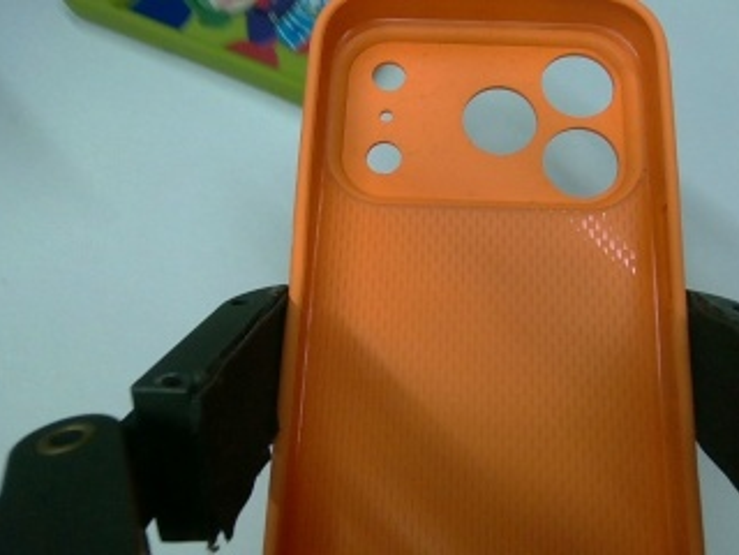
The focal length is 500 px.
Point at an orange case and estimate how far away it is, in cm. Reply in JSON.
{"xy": [488, 433], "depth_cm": 8.2}
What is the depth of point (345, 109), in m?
0.098
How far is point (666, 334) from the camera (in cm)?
8.5
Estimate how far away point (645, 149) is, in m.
0.095
